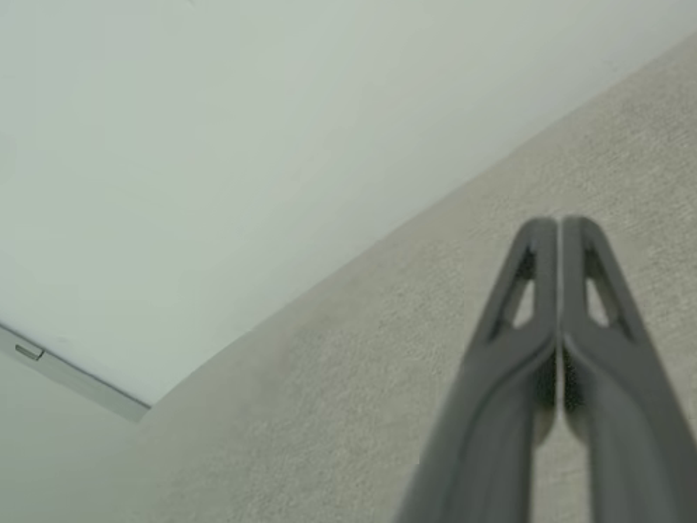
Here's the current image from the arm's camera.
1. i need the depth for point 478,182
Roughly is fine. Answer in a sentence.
The picture puts point 478,182 at a depth of 20 inches.
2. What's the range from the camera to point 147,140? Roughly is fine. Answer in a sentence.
Measured from the camera, point 147,140 is 34 inches away.
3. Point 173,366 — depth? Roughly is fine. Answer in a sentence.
In camera coordinates, point 173,366 has a depth of 45 inches.
